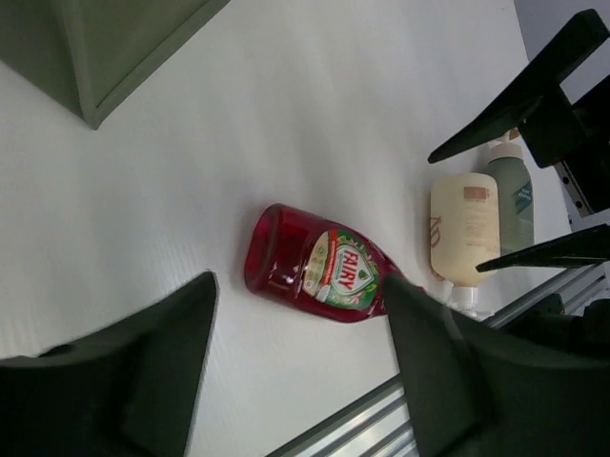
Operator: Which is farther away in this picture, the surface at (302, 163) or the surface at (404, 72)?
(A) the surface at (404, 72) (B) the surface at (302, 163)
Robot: A
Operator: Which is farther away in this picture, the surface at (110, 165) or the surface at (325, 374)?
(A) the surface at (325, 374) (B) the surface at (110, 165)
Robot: A
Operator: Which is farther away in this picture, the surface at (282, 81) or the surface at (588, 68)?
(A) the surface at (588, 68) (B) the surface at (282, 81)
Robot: A
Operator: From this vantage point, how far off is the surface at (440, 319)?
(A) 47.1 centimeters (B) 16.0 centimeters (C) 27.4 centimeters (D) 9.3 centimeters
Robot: D
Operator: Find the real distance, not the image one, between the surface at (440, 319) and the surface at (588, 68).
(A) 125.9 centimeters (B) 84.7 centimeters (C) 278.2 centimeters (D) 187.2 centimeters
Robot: B
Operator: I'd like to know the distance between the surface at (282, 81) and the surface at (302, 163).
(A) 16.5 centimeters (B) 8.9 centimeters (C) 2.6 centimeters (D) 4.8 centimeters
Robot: B
